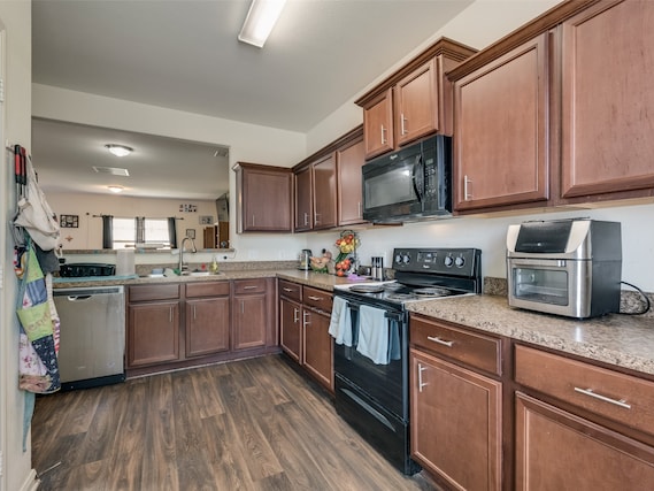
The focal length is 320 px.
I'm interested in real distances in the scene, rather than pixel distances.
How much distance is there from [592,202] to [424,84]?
1.09m

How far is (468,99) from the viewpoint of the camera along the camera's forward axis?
65.2 inches

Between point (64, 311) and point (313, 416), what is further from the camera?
point (64, 311)

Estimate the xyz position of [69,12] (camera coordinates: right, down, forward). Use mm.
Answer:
(-1669, -1515, 2130)

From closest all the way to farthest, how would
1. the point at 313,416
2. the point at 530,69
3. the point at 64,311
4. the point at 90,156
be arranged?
the point at 530,69, the point at 313,416, the point at 64,311, the point at 90,156

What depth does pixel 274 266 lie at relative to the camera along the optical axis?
13.6ft

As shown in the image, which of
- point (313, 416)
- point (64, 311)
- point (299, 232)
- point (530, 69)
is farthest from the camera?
point (299, 232)

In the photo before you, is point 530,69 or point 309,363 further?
point 309,363

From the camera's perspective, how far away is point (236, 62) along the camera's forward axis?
106 inches

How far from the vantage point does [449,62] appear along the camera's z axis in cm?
178

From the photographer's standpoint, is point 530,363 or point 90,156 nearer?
point 530,363

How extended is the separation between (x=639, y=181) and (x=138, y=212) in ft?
31.3

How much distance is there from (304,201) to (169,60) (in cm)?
174

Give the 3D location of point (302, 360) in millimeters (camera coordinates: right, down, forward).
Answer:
(-210, 1022, 2852)

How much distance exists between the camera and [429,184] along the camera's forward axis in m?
1.81

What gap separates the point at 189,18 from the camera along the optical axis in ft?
7.14

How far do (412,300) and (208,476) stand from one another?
142 cm

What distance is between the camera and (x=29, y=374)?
155cm

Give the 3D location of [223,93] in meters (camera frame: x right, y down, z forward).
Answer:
(-1.03, -1.52, 3.24)

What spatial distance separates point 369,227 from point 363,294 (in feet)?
3.39

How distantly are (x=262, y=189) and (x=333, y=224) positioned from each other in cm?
117

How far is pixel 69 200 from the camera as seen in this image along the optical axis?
785 cm

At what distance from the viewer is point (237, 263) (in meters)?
3.95
